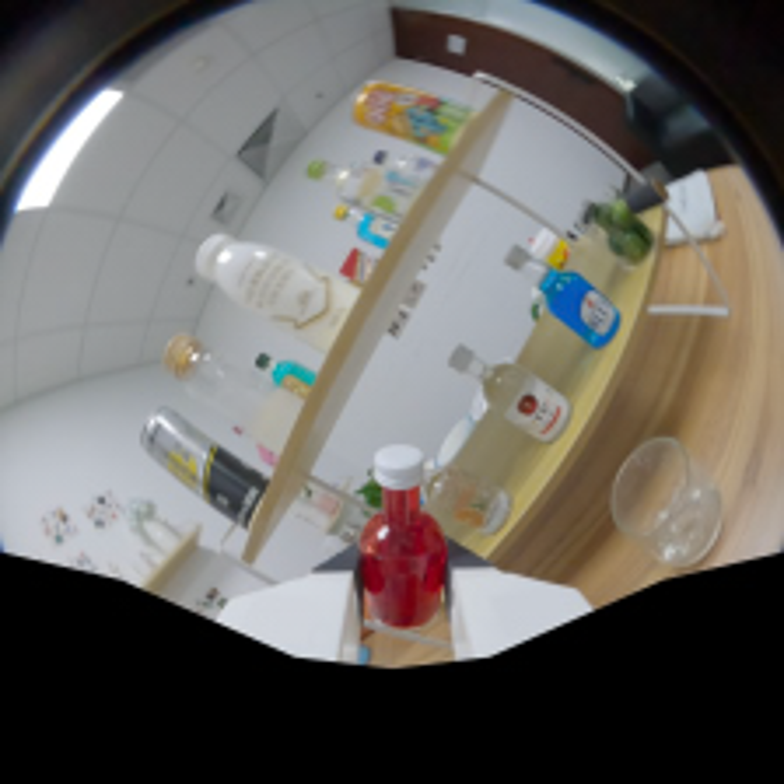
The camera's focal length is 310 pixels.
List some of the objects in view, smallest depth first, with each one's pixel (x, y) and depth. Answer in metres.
wooden shelf: [369, 320], 0.178 m
blue liquid bottle: [568, 295], 0.180 m
white bottle: [313, 306], 0.187 m
clear drinking glass: [460, 498], 0.205 m
glass bottle with cork: [267, 411], 0.212 m
wooden shelf: [530, 470], 0.217 m
black and yellow can: [218, 477], 0.223 m
blue liquid bottle: [372, 229], 0.274 m
blue liquid bottle: [278, 372], 0.317 m

